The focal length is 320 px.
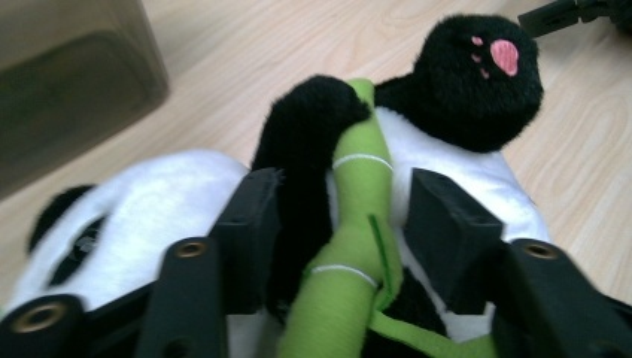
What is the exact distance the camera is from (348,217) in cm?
9.3

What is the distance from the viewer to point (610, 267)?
19.5 centimetres

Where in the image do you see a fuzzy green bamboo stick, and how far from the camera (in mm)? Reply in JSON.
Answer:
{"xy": [356, 224], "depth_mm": 87}

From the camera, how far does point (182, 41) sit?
0.950 ft

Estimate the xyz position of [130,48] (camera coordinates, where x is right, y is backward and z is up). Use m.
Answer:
(-0.116, -0.202, 0.082)

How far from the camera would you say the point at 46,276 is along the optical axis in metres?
0.08

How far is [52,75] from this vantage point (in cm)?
17.8

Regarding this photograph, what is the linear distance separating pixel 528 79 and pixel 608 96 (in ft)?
0.78

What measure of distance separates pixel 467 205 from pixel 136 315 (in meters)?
0.07

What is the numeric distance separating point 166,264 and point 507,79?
11.5 cm

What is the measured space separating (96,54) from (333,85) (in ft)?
0.54

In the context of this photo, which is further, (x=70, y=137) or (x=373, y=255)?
(x=70, y=137)

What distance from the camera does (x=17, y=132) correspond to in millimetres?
186

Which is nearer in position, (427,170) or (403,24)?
(427,170)

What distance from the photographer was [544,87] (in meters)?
0.27

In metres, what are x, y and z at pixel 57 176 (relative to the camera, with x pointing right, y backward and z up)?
(-0.177, -0.220, 0.001)

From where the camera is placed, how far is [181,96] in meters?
0.26

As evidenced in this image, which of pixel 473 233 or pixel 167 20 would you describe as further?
pixel 167 20
